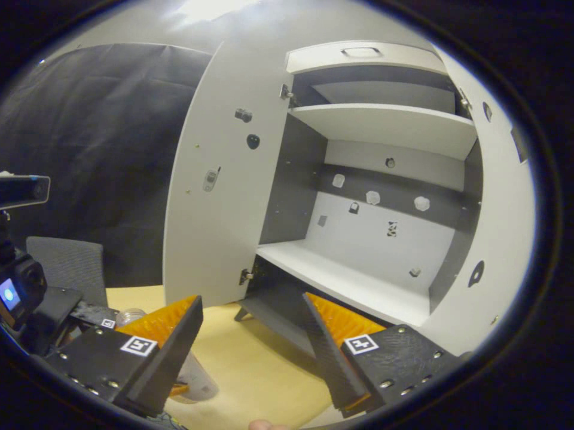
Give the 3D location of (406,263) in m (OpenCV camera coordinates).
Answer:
(0.372, 0.159, 0.486)

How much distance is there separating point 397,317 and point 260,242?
41.8 cm

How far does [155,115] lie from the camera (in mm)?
516

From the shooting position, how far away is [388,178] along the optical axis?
0.53 metres

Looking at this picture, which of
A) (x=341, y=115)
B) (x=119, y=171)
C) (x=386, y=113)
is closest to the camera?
(x=386, y=113)

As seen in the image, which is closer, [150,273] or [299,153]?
[299,153]

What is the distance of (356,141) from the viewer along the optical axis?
0.58 meters

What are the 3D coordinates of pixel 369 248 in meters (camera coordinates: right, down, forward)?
(0.265, 0.115, 0.564)

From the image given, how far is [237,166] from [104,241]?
2.110ft

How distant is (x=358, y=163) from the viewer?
583 millimetres

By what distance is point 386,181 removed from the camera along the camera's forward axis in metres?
0.53

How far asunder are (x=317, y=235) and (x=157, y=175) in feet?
2.15

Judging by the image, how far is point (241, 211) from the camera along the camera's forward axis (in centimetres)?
42.6

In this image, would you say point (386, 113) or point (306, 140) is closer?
point (386, 113)

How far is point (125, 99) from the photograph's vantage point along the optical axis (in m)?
0.40

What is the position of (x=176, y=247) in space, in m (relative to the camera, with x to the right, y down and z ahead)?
(-0.211, 0.072, 0.320)

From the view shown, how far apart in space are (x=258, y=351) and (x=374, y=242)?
0.53 m

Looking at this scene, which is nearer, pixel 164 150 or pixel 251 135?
pixel 251 135

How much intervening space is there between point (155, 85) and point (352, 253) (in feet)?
3.39

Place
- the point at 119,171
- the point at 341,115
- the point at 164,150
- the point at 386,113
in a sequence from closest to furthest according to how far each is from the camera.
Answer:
1. the point at 386,113
2. the point at 341,115
3. the point at 119,171
4. the point at 164,150

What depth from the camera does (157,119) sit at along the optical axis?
52.9 cm

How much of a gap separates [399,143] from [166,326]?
64.4 cm

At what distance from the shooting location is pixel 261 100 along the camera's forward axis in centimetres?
38.1
